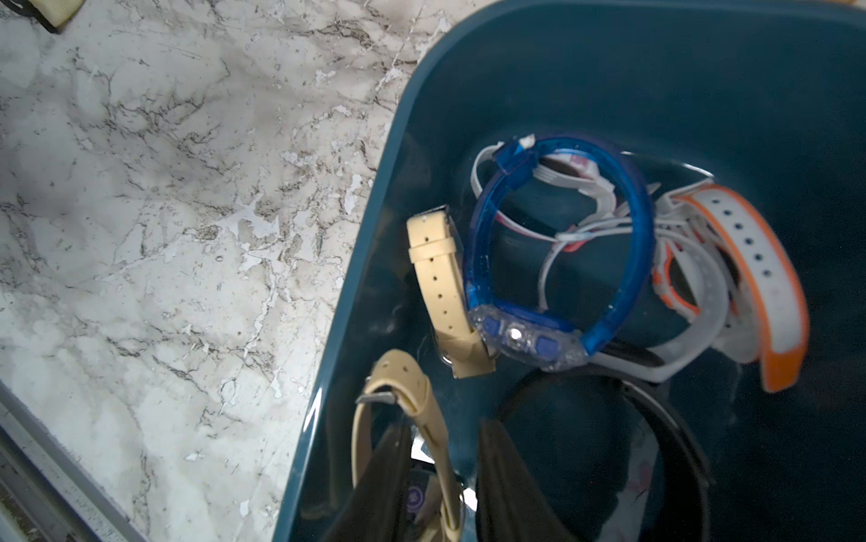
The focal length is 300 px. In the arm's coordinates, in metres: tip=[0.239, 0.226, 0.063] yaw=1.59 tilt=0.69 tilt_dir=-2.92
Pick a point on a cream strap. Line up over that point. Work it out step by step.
Cream strap: at (431, 241)
Going straight down, the gripper lands at: (454, 404)
Gap right in the image ≈ -0.003 m
Gap up in the image ≈ 0.062 m
Image right, in the arm's axes = (cos(yaw), sin(yaw)) = (cos(1.59), sin(1.59)) = (-0.019, 1.000)
Image up, in the arm's axes = (-sin(yaw), cos(yaw)) = (-1.000, -0.019)
Move = gap right × image right + gap up × image up = -0.003 × (-0.019, 1.000) + 0.062 × (-1.000, -0.019) = (-0.062, -0.004) m
New position = tip + move = (0.239, 0.226) + (-0.062, -0.004) = (0.177, 0.222) m
Distance to move = √((-0.062)² + (-0.004)²) = 0.062 m
Lined up already (within 0.02 m)? 0.062 ≥ 0.02, so no
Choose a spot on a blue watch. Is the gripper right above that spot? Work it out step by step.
Blue watch: at (533, 337)
Going straight down, the gripper lands at: (454, 404)
Gap right in the image ≈ 0.031 m
Gap up in the image ≈ 0.030 m
Image right, in the arm's axes = (cos(yaw), sin(yaw)) = (cos(1.59), sin(1.59)) = (-0.019, 1.000)
Image up, in the arm's axes = (-sin(yaw), cos(yaw)) = (-1.000, -0.019)
Move = gap right × image right + gap up × image up = 0.031 × (-0.019, 1.000) + 0.030 × (-1.000, -0.019) = (-0.031, 0.030) m
New position = tip + move = (0.239, 0.226) + (-0.031, 0.030) = (0.208, 0.256) m
Distance to move = √((-0.031)² + 0.030²) = 0.043 m
Lined up (within 0.02 m)? 0.043 ≥ 0.02, so no
